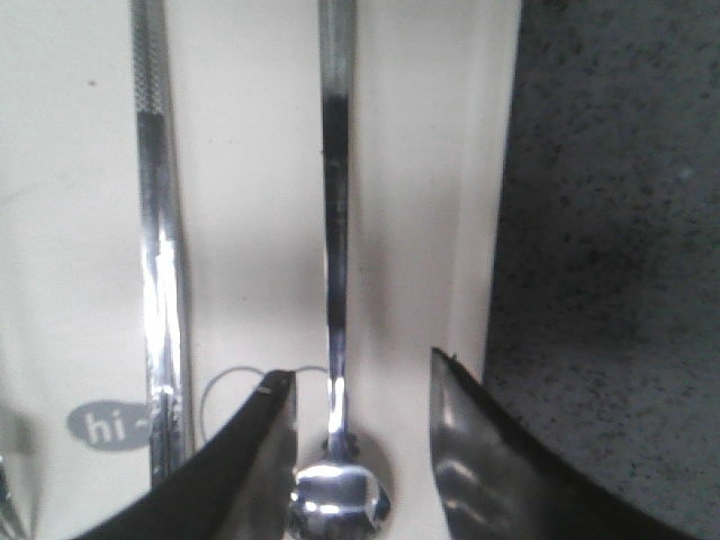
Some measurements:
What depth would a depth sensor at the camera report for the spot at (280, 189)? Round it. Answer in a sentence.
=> The depth is 16 centimetres.
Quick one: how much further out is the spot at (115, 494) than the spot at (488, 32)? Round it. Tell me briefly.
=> By about 3 centimetres.
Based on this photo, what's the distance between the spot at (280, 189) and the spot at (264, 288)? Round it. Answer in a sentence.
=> It comes to 3 centimetres.
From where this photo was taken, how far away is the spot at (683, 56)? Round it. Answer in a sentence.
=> Its depth is about 16 centimetres.
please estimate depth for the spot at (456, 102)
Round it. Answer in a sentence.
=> It's 16 centimetres away.
